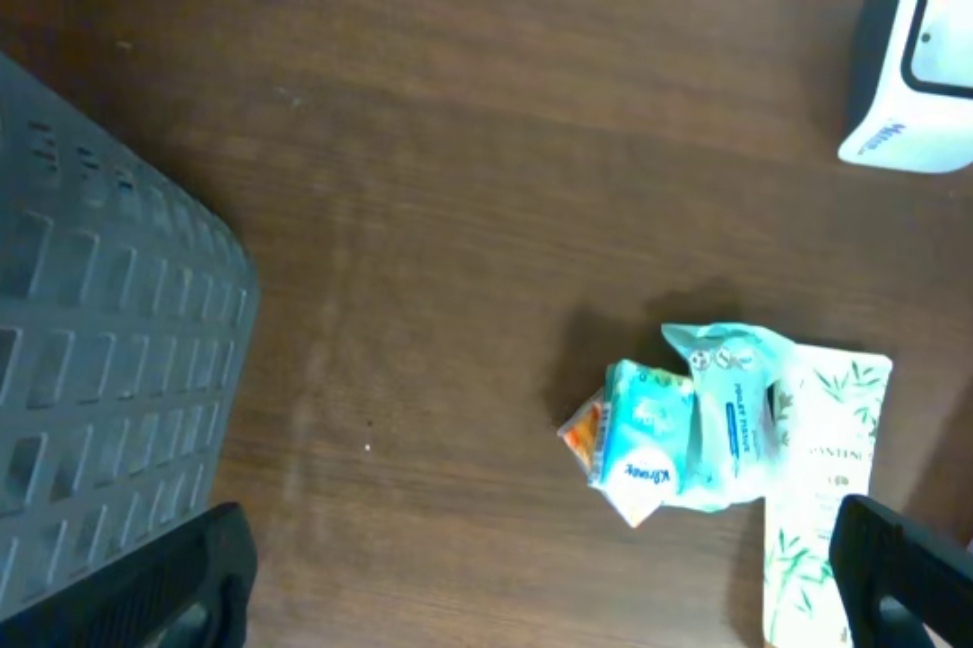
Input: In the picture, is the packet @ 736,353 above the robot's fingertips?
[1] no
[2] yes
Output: 2
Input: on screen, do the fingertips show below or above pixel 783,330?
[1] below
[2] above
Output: 1
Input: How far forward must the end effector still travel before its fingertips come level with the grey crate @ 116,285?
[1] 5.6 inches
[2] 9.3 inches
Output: 1
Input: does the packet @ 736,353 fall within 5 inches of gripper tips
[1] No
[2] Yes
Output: 1
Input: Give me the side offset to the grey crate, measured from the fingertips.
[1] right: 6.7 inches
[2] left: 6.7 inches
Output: 2
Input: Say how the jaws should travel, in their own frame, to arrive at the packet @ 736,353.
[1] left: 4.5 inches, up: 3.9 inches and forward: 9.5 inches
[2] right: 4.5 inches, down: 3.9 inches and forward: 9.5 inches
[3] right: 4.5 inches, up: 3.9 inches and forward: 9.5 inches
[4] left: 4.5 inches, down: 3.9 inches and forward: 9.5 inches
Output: 2
